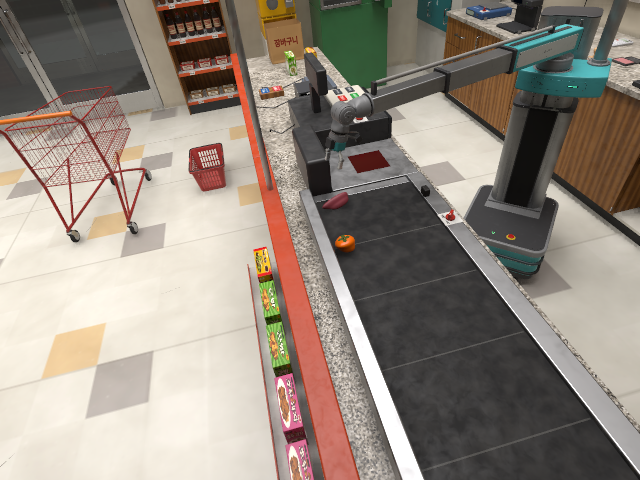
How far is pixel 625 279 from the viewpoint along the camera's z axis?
2.275 m

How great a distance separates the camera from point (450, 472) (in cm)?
85.0

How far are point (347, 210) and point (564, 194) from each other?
2184mm

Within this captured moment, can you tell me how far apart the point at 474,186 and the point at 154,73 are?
3884 mm

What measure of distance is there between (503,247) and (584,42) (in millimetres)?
1056

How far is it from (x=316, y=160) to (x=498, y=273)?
2.626 ft

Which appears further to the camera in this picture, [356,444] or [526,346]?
[526,346]

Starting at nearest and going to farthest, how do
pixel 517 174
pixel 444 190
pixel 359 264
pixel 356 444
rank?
pixel 356 444, pixel 359 264, pixel 517 174, pixel 444 190

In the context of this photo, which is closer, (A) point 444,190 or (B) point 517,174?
(B) point 517,174

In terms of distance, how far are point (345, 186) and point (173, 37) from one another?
11.792 feet

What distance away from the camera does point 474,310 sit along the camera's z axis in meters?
1.156

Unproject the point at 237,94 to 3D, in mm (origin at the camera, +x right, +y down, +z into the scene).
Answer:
(-988, -1742, 4647)

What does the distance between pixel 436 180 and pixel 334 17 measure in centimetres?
226.7

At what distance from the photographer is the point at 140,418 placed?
193.3cm

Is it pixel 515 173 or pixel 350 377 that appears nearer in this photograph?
pixel 350 377

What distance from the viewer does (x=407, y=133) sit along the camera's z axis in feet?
12.556

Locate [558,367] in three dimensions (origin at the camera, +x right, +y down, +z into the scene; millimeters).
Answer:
(609, 326, 992)

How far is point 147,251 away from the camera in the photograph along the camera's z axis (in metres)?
2.878

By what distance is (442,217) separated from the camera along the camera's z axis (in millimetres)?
1466

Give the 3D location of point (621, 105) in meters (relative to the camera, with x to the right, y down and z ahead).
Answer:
(1.774, -0.791, 2.284)

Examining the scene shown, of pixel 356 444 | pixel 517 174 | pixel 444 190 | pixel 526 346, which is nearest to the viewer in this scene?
pixel 356 444

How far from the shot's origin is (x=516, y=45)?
61.47 inches

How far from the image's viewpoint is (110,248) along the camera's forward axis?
2.946 metres
